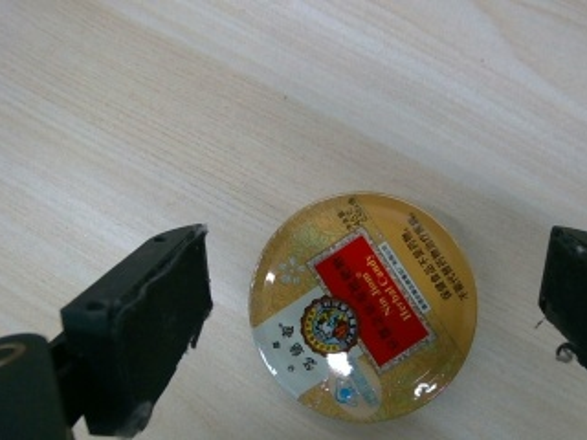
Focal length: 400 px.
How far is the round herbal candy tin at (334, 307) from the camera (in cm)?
12.4
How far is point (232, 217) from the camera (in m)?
0.151
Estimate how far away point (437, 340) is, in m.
0.122
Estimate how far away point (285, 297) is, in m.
0.125
